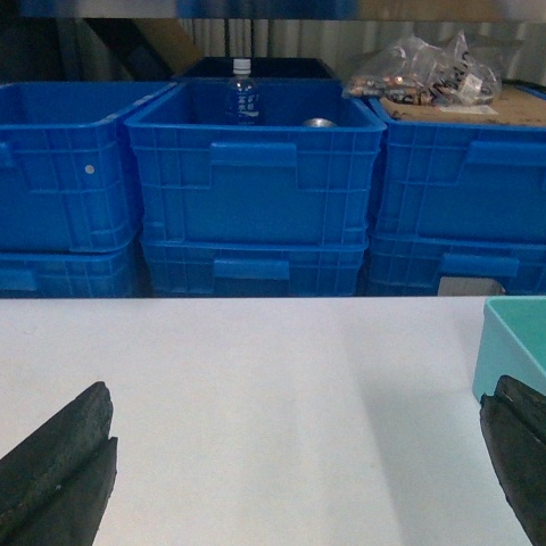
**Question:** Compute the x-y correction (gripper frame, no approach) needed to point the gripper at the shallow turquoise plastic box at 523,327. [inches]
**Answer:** right 9.3 in and down 7.1 in

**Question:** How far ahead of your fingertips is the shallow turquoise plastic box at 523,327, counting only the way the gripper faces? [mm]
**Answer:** around 271 mm

